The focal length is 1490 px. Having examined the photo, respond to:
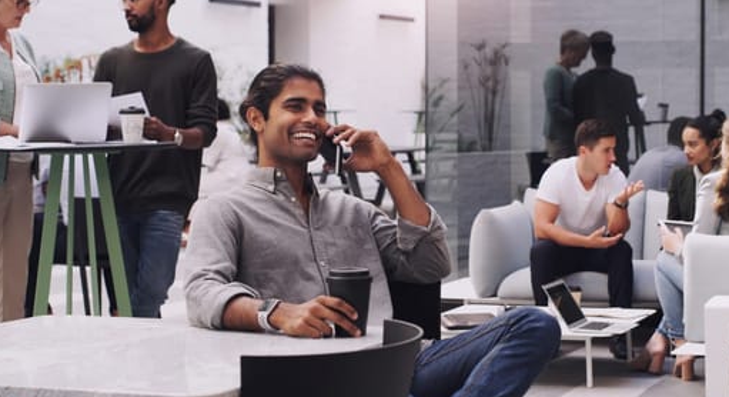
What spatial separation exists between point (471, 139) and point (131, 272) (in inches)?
164

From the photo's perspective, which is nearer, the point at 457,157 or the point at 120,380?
the point at 120,380

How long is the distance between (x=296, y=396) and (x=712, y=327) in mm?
3746

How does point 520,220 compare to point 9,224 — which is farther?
point 520,220

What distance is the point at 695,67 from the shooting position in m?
8.61

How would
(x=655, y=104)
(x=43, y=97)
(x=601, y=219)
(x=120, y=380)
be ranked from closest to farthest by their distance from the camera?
(x=120, y=380)
(x=43, y=97)
(x=601, y=219)
(x=655, y=104)

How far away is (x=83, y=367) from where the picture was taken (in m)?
2.47

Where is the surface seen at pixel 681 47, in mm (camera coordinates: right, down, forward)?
(1837, -873, 8642)

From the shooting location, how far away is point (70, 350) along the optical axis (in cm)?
266

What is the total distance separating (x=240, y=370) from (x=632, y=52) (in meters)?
6.74

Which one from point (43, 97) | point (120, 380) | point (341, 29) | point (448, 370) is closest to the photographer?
point (120, 380)

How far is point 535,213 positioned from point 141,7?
2.66m

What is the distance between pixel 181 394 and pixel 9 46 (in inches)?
123

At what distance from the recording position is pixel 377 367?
7.67ft

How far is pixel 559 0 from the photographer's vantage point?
8819mm

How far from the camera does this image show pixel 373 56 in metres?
19.9

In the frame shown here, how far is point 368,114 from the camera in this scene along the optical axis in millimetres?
19612

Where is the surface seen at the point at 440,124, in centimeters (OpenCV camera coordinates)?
(46, -45, 910)

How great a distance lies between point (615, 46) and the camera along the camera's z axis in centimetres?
873

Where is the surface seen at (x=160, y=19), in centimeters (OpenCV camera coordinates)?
(-72, -63, 527)

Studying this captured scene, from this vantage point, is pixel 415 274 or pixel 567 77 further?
pixel 567 77

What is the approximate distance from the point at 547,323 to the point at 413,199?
0.40 metres

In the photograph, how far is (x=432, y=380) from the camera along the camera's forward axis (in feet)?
10.6
